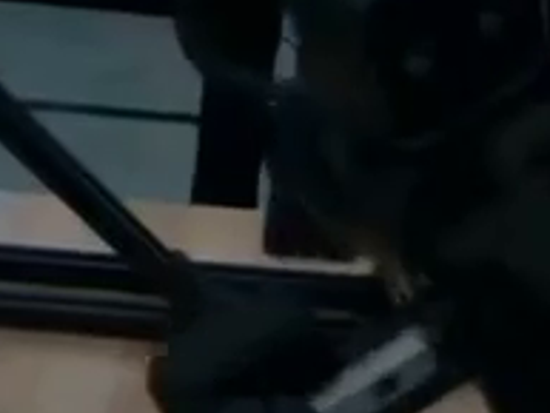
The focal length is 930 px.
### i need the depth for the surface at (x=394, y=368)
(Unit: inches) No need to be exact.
8 inches

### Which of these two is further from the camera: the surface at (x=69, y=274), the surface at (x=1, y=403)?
The surface at (x=69, y=274)

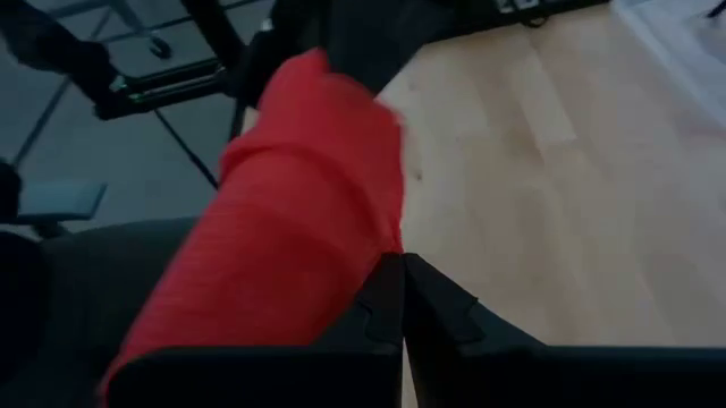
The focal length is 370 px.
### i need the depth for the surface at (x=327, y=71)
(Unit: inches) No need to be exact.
5 inches

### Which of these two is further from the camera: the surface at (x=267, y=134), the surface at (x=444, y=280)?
The surface at (x=267, y=134)

